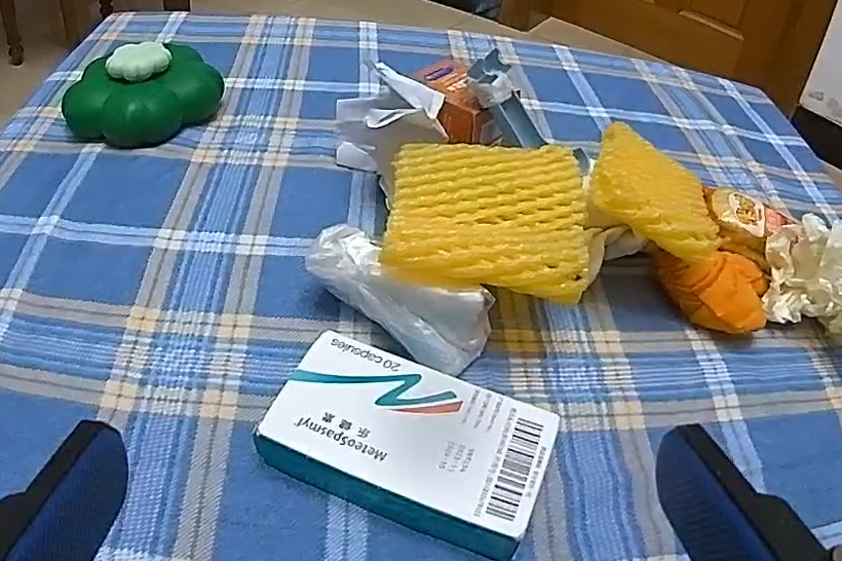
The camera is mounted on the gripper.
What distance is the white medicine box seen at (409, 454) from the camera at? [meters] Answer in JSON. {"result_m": 0.186}
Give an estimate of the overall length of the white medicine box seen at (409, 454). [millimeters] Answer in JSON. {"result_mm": 88}
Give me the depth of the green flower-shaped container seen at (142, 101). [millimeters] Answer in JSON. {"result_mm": 316}
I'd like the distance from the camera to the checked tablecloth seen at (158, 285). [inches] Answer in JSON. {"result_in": 10.0}
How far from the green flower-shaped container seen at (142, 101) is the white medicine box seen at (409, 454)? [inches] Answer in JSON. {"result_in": 9.4}
